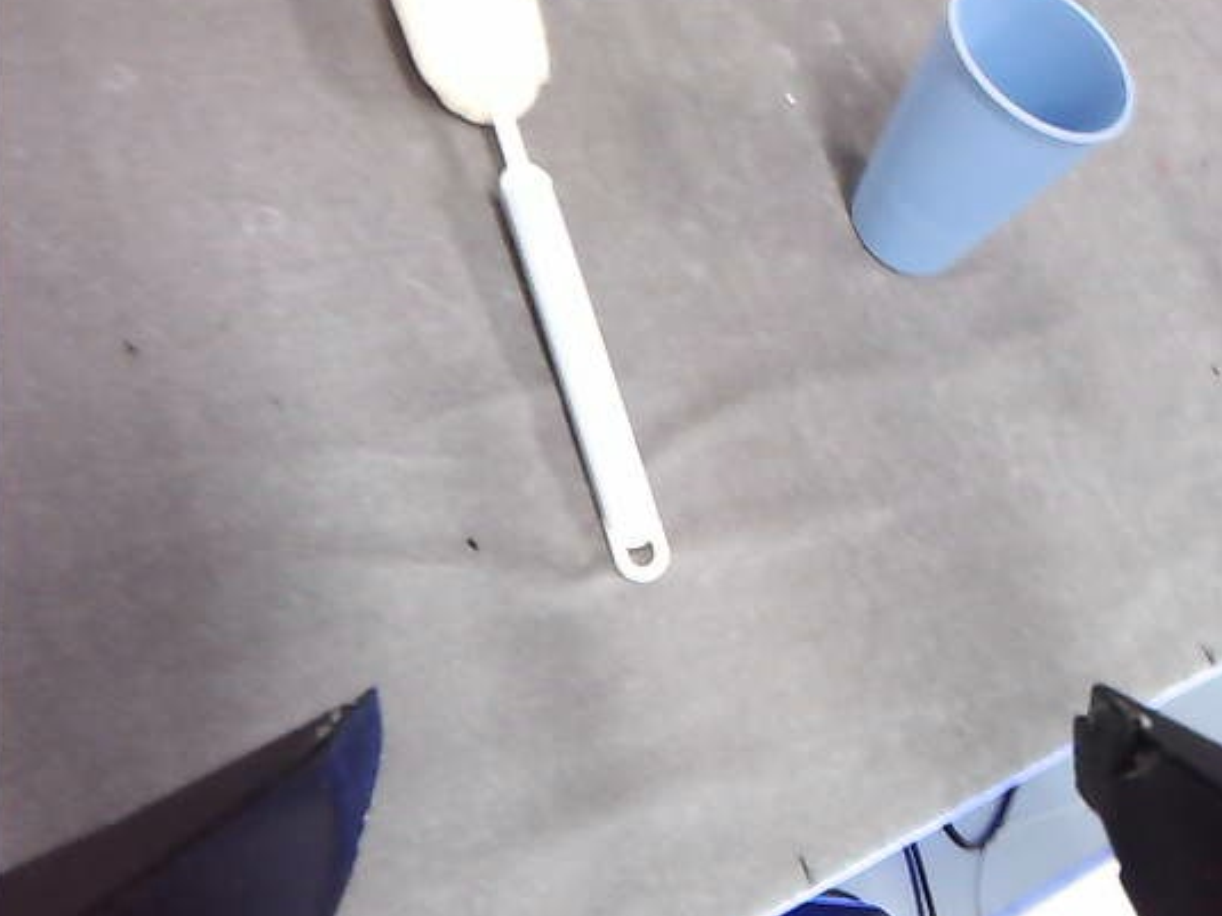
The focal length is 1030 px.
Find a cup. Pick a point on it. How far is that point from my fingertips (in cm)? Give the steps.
Where the fingertips would meet: at (734, 724), depth: about 13.3 cm
Cup: at (949, 161), depth: about 41.7 cm
Ahead = object depth - fingertip depth = 41.7 - 13.3 = 28.4 cm
Right of the fingertips: about 8.6 cm
Down from the fingertips: about -16.9 cm
Distance = sqrt(ahead^2 + right^2 + down^2) = sqrt(28.4^2 + 8.6^2 + (-16.9)^2) = 34.1 cm
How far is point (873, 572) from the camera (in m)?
0.405
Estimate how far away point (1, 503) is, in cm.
30.1
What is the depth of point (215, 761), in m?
0.295
